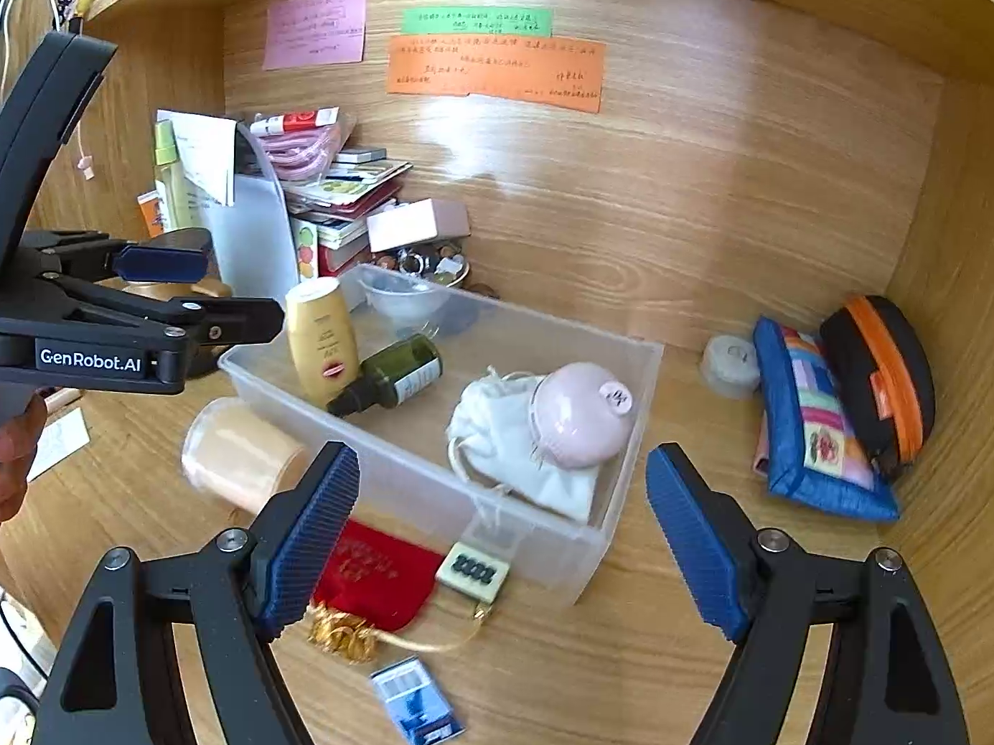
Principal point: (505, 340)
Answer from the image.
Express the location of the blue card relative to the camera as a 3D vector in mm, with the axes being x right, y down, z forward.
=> (-36, 172, 152)
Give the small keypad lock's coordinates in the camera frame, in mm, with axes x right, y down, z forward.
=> (-14, 125, 211)
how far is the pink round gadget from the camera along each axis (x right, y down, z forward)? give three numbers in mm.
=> (46, 44, 239)
